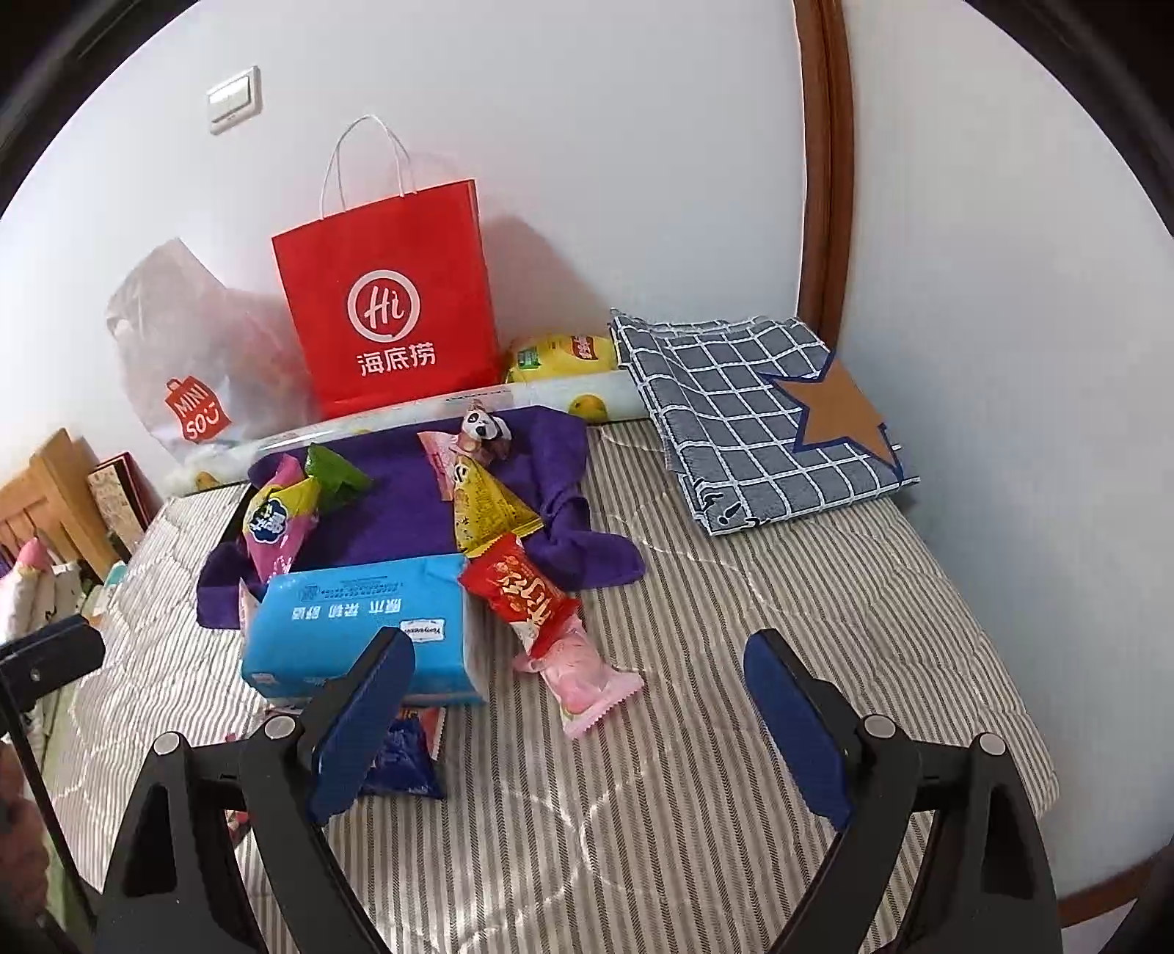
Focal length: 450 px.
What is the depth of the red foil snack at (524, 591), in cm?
28.5
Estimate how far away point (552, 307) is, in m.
0.57
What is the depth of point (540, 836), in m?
0.20
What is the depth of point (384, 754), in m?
0.20
